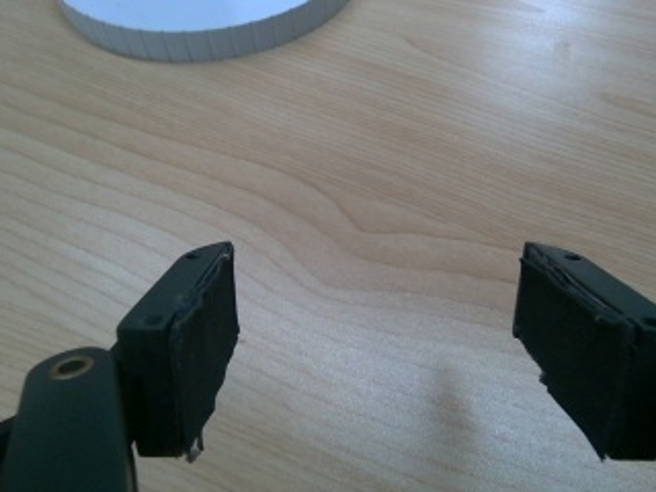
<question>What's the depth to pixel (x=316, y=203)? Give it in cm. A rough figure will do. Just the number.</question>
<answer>17</answer>
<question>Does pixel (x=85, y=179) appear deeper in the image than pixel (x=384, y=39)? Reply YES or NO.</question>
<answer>NO.</answer>
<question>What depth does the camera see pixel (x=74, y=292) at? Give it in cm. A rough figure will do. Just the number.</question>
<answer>15</answer>
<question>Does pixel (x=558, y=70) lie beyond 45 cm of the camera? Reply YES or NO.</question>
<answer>NO.</answer>
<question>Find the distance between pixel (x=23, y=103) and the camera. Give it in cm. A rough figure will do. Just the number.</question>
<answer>20</answer>
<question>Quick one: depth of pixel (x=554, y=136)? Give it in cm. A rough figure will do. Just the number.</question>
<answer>18</answer>
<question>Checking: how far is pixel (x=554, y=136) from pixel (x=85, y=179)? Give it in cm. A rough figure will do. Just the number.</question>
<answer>19</answer>
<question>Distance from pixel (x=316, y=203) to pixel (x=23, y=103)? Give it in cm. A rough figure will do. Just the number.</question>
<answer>14</answer>
